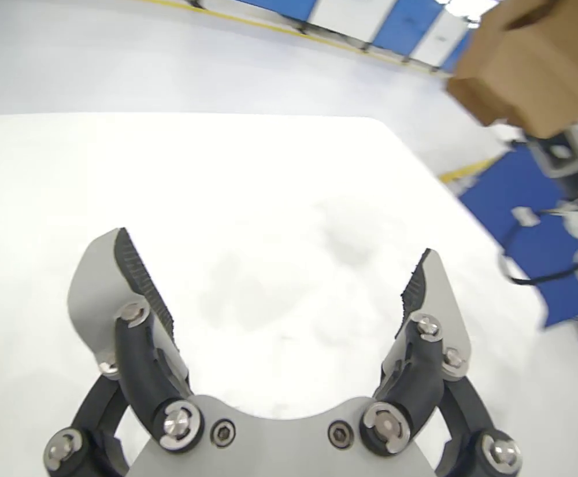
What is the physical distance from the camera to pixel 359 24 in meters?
3.675

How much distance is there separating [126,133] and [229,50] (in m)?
2.350

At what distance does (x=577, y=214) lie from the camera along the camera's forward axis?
10.47 inches

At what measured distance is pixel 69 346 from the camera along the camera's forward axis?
19.4 cm

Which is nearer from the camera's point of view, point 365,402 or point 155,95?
point 365,402

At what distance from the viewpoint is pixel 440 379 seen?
0.073 metres

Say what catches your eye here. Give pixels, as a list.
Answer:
- carton (538, 56)

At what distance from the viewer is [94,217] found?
0.847ft

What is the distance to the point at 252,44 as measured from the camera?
8.181 feet

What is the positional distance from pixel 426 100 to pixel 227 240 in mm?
4709

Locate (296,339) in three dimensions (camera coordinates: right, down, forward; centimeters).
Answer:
(0.7, 10.3, 28.1)

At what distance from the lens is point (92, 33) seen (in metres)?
1.529

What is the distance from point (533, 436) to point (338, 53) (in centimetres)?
413.1

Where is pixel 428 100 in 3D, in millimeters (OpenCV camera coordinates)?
(2045, -2024, 4053)

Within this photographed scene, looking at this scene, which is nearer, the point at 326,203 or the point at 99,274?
the point at 99,274

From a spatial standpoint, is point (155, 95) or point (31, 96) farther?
point (155, 95)

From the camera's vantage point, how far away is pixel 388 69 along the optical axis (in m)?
4.143

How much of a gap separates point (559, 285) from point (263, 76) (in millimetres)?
2258
